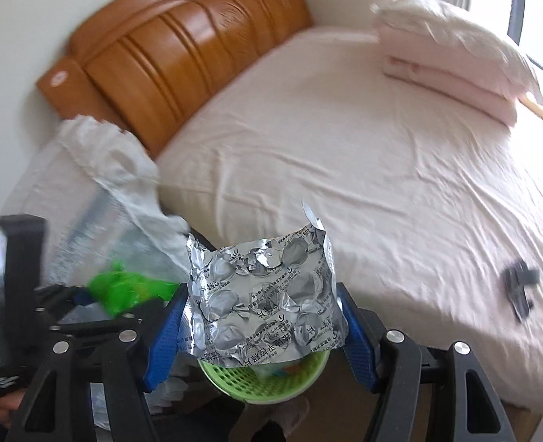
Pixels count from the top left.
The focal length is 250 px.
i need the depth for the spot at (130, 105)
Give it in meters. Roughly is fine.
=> 0.64 metres
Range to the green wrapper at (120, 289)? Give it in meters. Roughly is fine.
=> 0.19 metres
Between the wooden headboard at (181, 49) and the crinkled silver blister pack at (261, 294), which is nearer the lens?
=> the crinkled silver blister pack
